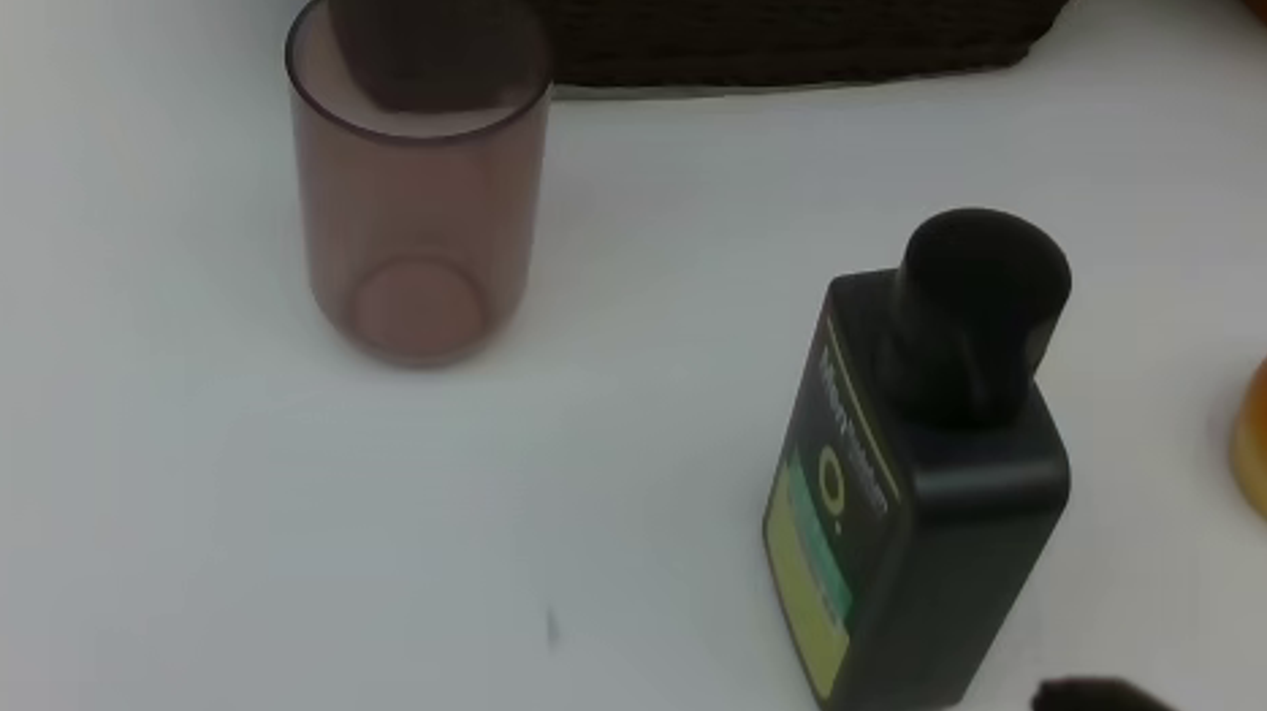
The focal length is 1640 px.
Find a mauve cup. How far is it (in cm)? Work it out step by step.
Location: (421, 66)
Endpoints: (299, 166), (538, 166)
Span in the image = 538 - 299 = 239 px
Real span ≈ 6.2 cm
Depth = focal length × real span / span in the image = 1640 × 6.2 / 239 = 42.5 cm
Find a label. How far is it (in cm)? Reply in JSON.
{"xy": [836, 495], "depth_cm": 37.3}
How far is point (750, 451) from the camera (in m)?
0.46
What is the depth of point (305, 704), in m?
0.40
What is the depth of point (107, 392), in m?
0.46
